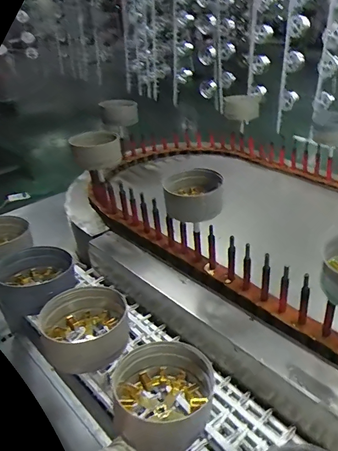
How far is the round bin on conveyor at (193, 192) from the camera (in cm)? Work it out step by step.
Edge pixels: (163, 195), (222, 195)
Physical span ≈ 13.7 cm
Span in pixels = 222 - 163 = 59 px
Focal length ≈ 380 px
Distance from the camera = focal length · physical span / span in pixels = 380 · 13.7 / 59 = 88.2 cm
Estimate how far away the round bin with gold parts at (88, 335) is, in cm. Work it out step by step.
Edge pixels: (37, 328), (129, 328)
Physical span ≈ 15.2 cm
Span in pixels = 129 - 37 = 92 px
Distance from the camera = focal length · physical span / span in pixels = 380 · 15.2 / 92 = 62.8 cm
